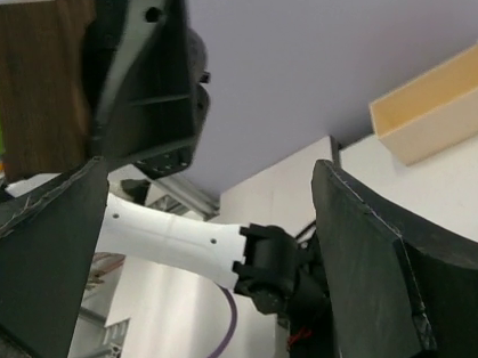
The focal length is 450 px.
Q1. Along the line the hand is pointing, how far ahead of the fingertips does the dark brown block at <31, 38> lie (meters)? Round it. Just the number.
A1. 0.03

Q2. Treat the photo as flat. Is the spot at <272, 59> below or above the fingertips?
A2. above

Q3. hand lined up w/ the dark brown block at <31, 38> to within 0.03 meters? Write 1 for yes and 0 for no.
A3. 0

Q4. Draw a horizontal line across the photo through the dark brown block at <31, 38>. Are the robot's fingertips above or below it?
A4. below

